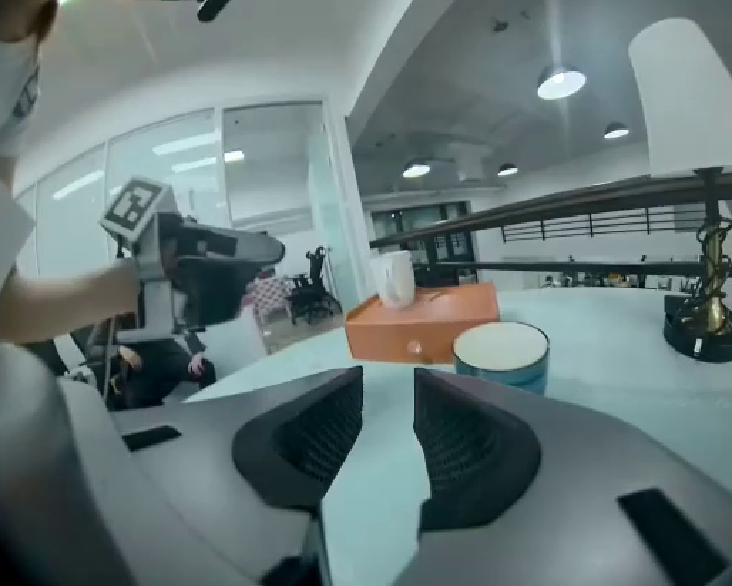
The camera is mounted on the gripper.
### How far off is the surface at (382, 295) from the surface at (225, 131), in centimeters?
212.6 centimeters

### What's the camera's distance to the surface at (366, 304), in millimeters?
416 millimeters

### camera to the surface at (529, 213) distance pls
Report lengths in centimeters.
55.8 centimeters

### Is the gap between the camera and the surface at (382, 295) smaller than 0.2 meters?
no

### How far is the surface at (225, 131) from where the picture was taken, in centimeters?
141.0 centimeters

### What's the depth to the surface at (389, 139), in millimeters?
3713 millimeters

